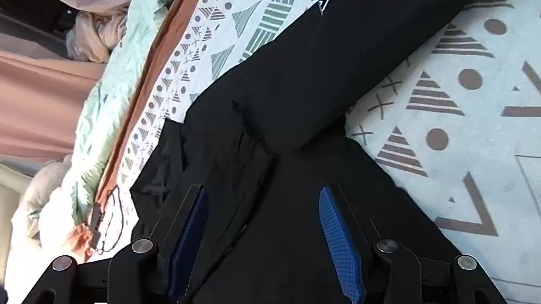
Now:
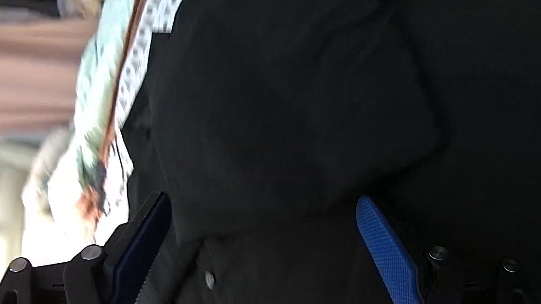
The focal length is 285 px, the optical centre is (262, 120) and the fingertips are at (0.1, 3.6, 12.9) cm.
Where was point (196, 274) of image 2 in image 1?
out of view
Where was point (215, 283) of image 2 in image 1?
out of view
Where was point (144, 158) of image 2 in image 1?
[154, 221]
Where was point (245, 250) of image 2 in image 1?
[230, 295]
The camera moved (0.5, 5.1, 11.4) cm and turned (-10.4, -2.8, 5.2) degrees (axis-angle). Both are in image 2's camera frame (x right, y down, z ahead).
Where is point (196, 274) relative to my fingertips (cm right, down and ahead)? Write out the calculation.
Same point in image 1: out of view, so can't triangulate
Depth ~ 21.2 cm
Right of the camera ~ -5.6 cm
Down from the camera ~ 13.1 cm
Offset = (right, down, depth) - fingertips = (-5.6, 13.1, 21.2) - (0.1, 3.6, 12.9) = (-5.7, 9.5, 8.3) cm
If I closed now, would that point be between the fingertips? no
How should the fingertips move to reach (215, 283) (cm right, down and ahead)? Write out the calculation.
Same point in image 1: out of view, so can't triangulate
Depth ~ 18.8 cm
Right of the camera ~ -3.5 cm
Down from the camera ~ 12.3 cm
Offset = (right, down, depth) - fingertips = (-3.5, 12.3, 18.8) - (0.1, 3.6, 12.9) = (-3.6, 8.7, 5.9) cm
If I closed now, would that point be between the fingertips? no
